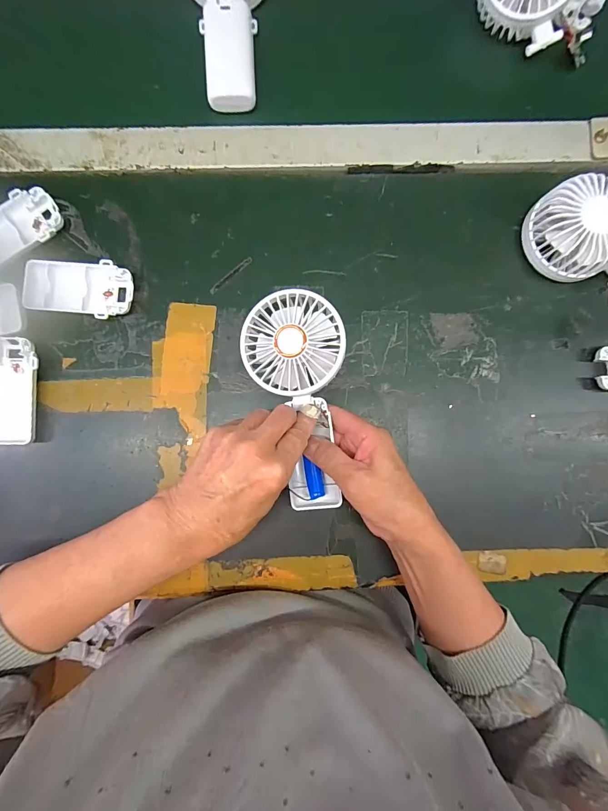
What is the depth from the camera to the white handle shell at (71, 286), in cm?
33.1
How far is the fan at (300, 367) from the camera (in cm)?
30.5
